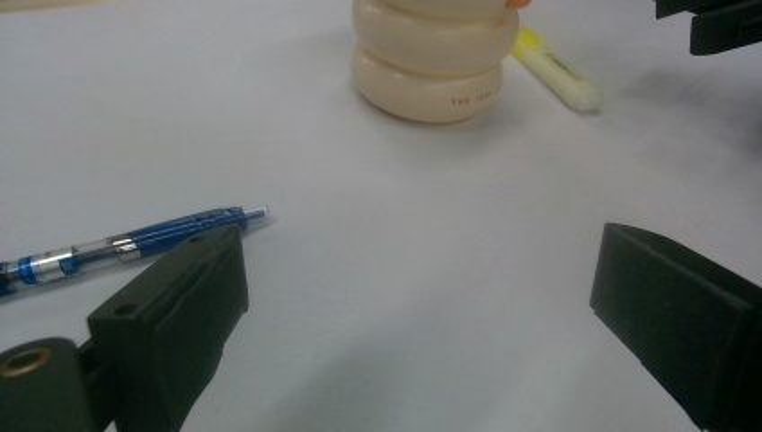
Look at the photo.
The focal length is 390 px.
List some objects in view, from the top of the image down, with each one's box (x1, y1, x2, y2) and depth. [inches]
- yellow highlighter: [512, 27, 604, 112]; 11.0 in
- blue pen: [0, 207, 268, 297]; 6.3 in

